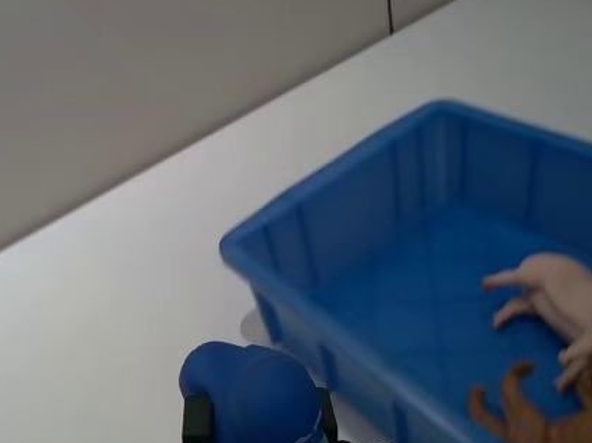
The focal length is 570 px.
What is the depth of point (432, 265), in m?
0.33
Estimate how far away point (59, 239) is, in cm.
45.2
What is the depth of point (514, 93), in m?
0.46
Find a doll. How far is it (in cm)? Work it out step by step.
Position in the image: (255, 416)
Endpoints: (214, 430), (317, 391)
Span in pixels = sqrt((317 - 214)^2 + (430 - 391)^2) = 110 px
True span: about 3.2 cm
Depth = focal length * true span / span in pixels = 570 * 3.2 / 110 = 16.6 cm
